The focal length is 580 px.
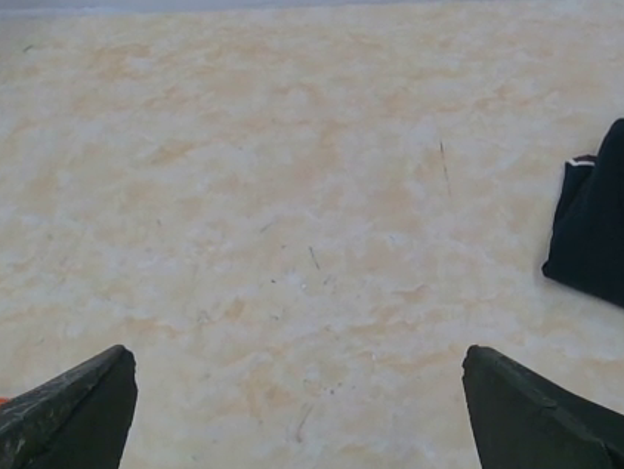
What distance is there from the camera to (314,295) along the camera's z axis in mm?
456

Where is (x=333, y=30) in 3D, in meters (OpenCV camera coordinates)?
(0.025, -0.231, 0.677)

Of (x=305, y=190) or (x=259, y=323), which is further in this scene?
(x=305, y=190)

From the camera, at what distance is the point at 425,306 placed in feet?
1.426

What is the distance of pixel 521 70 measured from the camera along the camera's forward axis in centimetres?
58.7

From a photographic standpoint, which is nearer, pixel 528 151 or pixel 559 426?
pixel 559 426

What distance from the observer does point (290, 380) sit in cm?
41.3

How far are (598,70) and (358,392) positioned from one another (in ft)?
1.327

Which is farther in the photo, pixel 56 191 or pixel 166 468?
pixel 56 191

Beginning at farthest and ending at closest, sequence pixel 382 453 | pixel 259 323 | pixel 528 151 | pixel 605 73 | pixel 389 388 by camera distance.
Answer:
pixel 605 73 → pixel 528 151 → pixel 259 323 → pixel 389 388 → pixel 382 453

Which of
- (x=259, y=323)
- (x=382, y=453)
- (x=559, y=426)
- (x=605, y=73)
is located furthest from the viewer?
(x=605, y=73)

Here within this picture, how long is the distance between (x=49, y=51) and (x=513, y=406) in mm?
778

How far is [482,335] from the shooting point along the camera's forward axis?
0.413 metres

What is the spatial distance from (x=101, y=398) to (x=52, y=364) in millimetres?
374

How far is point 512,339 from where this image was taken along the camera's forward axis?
407mm

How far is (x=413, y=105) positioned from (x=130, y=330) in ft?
1.111

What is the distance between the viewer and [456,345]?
1.350 feet

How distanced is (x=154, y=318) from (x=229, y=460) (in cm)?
13.8

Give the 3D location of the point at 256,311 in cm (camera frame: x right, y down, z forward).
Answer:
(-4.4, 6.1, 45.5)

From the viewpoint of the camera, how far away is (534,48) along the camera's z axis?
1.986ft

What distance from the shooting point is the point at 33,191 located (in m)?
0.583

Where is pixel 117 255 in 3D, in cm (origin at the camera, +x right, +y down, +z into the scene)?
(-17.2, 1.9, 51.3)

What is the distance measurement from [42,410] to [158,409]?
1.111 feet
